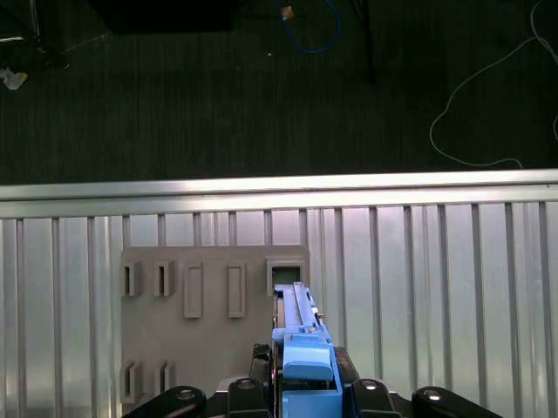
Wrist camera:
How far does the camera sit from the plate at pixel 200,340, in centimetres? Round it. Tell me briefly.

In this image, the depth of the plate at pixel 200,340 is roughly 38 centimetres.

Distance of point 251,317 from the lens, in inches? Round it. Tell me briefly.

In camera coordinates, point 251,317 has a depth of 15 inches.

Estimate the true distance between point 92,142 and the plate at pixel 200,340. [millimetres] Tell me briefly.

The direct distance between point 92,142 and the plate at pixel 200,340 works out to 1058 millimetres.

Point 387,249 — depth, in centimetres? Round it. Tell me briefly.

In camera coordinates, point 387,249 has a depth of 39 centimetres.

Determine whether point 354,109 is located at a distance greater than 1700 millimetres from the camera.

no

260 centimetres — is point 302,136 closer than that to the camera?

yes

